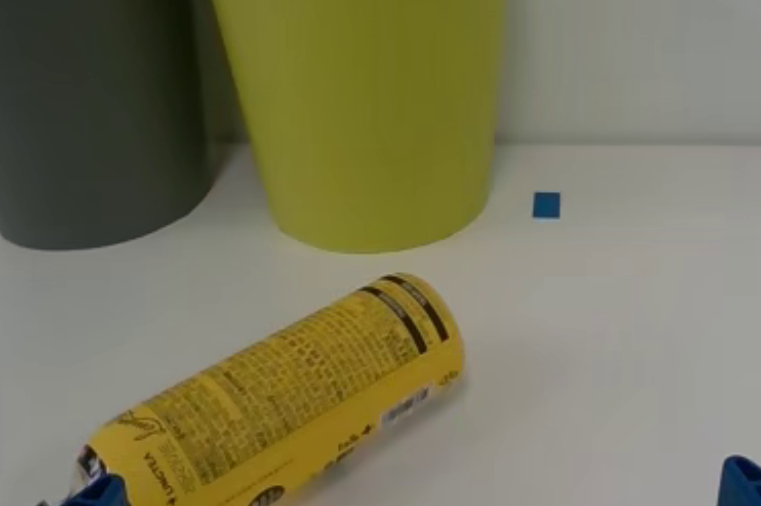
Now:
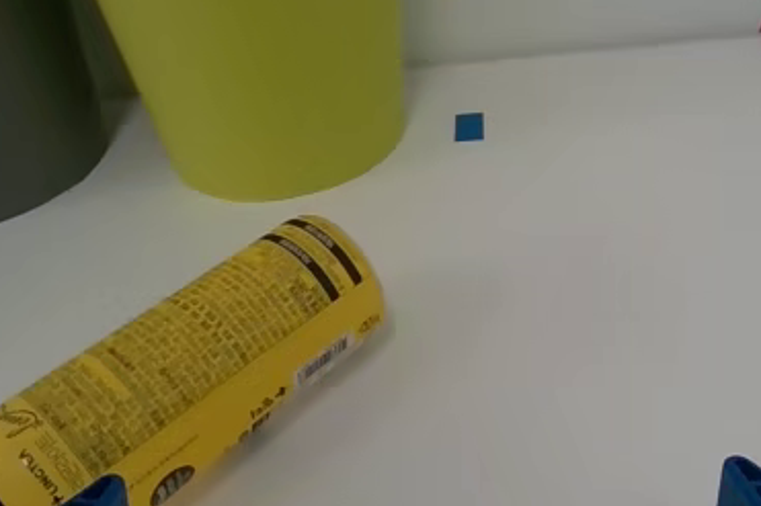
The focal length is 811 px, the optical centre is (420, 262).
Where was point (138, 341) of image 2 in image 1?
[250, 368]
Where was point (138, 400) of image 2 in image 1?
[247, 421]
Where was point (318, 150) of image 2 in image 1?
[409, 213]
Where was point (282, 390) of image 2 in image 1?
[367, 428]
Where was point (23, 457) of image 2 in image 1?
[147, 459]
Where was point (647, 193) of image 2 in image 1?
[711, 285]
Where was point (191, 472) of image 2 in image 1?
[281, 492]
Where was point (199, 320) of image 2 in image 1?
[305, 357]
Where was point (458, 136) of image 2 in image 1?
[536, 212]
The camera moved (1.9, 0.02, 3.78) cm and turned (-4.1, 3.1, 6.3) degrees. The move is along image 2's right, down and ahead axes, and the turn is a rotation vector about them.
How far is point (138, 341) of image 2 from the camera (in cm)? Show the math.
Match in image 1: (250, 368)
Lens distortion: small
Corrected for the turn = (250, 368) rotated by (4.1, -3.1, -6.3) degrees = (215, 331)
Shift in x = 215 − 138 = 77 px
Pixels from centre = 215 − 420 = -205 px
Depth = (focal length × move right − pixels from centre × move ahead) ÷ shift = (811 × 1.9 − (-205) × 3.78) ÷ 77 = (1540.9 − (-774.9)) ÷ 77 = 2315.8 ÷ 77 = 30.1 cm
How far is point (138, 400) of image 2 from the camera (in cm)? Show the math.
Match in image 1: (247, 421)
Lens distortion: small
Corrected for the turn = (247, 421) rotated by (4.1, -3.1, -6.3) degrees = (218, 384)
Shift in x = 218 − 138 = 80 px
Pixels from centre = 218 − 420 = -202 px
Depth = (focal length × move right − pixels from centre × move ahead) ÷ shift = (811 × 1.9 − (-202) × 3.78) ÷ 80 = (1540.9 − (-763.56)) ÷ 80 = 2304.46 ÷ 80 = 28.8 cm
